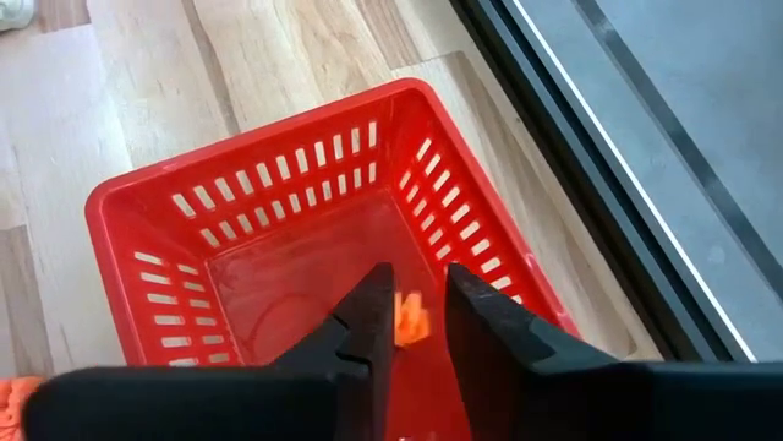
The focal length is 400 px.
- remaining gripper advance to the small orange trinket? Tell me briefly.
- Around 0.043 m to go.
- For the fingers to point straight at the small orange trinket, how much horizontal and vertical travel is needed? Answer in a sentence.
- It needs 0.002 m left and 0.039 m down.
